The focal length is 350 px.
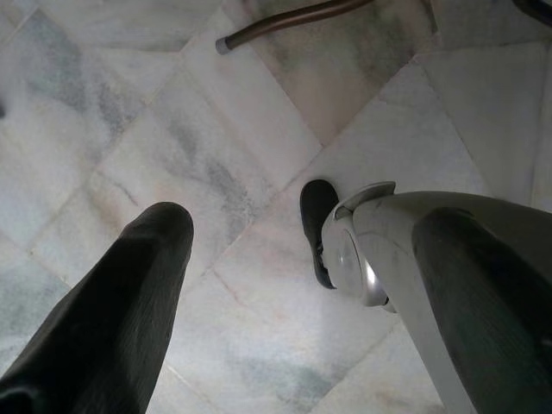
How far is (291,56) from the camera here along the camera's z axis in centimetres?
60.0

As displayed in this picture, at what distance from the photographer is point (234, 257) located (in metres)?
0.62

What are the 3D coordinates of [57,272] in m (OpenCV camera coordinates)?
(-0.398, 0.120, 0.630)

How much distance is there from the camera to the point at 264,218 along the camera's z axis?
0.62 metres

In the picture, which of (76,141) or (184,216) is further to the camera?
(76,141)

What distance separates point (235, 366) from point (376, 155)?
1.482 ft

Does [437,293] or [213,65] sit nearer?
[437,293]

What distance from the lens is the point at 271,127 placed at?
0.60m

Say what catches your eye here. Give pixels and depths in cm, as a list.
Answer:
- tiled floor (128, 121): 61.1 cm

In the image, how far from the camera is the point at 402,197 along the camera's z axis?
7.99 inches

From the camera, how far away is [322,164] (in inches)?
23.93

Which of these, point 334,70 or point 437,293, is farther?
point 334,70

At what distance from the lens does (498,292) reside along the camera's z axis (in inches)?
2.60

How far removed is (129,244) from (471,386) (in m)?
0.08

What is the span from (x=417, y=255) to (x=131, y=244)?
0.08m

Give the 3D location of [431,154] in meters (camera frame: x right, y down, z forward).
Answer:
(0.264, -0.087, 0.604)

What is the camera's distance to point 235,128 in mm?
607

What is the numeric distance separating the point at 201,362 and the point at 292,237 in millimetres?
282
